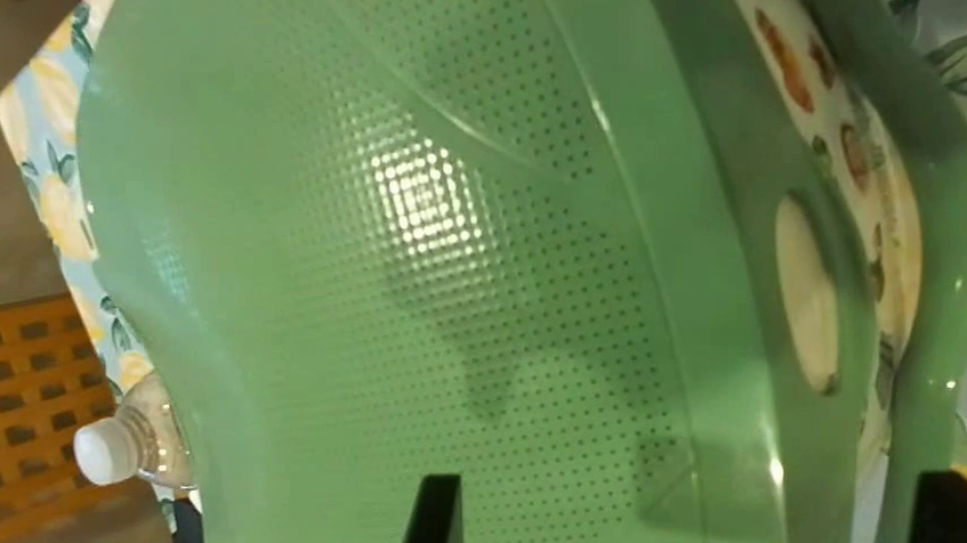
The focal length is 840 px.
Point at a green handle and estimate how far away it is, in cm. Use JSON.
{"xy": [889, 73], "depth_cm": 25.8}
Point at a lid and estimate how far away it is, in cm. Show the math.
Pixel: (109, 458)
Edges: (91, 423), (119, 480)
Span in pixels = sqrt((119 - 91)**2 + (480 - 423)**2) = 64 px
Physical span ~ 2.8 cm
Distance = focal length * physical span / span in pixels = 840 * 2.8 / 64 = 36.8 cm
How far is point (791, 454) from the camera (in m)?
0.165
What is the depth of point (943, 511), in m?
0.147
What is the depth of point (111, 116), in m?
0.238
